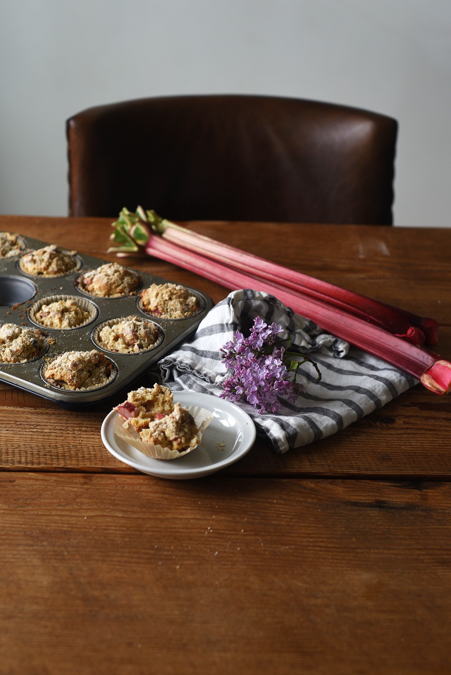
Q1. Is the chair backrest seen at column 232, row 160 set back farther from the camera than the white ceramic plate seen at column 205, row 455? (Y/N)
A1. Y.

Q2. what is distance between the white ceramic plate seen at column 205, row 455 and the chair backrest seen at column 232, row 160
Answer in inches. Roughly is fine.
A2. 34 in.

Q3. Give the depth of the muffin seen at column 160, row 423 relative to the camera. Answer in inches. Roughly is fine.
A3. 33 in.

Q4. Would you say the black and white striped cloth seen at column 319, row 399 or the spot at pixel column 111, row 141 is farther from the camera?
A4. The spot at pixel column 111, row 141.

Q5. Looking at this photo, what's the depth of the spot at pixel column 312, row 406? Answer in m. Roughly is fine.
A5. 0.94 m.

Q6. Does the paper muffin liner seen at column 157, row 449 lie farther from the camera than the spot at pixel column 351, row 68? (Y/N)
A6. N.

